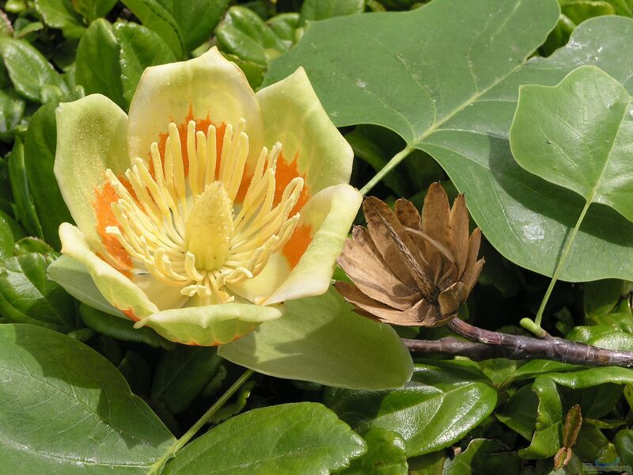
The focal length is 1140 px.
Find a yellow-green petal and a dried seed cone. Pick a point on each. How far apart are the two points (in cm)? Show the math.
Yellow-green petal: at (89, 156), depth ≈ 22.6 cm
Dried seed cone: at (411, 260), depth ≈ 21.5 cm
Gap across the image ≈ 6.6 cm
Depth gap = 22.6 − 21.5 = 1.1 cm
Straight-line distance = √(gap across the image² + depth gap²) = √(6.6² + 1.1²) = 6.7 cm
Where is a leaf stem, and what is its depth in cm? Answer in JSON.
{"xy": [561, 264], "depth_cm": 24.2}
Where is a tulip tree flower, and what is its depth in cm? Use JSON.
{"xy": [204, 198], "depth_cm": 22.7}
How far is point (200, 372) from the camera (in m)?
0.234
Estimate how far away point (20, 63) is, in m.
0.279
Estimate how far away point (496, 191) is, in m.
0.254
